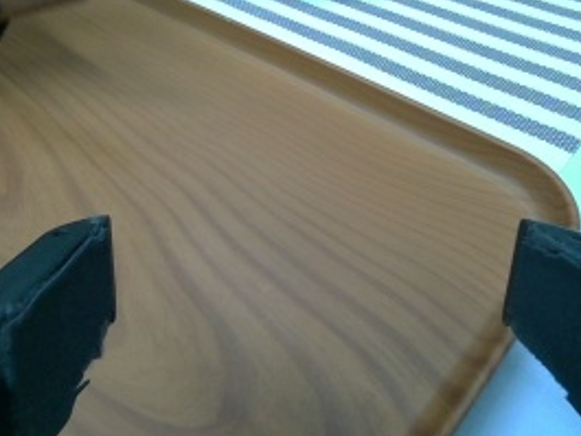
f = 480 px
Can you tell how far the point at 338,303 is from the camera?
15.2 cm.
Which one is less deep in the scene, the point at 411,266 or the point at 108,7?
The point at 411,266, by the look of it.
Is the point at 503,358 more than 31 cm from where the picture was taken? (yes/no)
no
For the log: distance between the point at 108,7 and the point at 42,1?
Just about 10.3 cm.
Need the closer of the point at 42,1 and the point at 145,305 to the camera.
I'd say the point at 145,305.
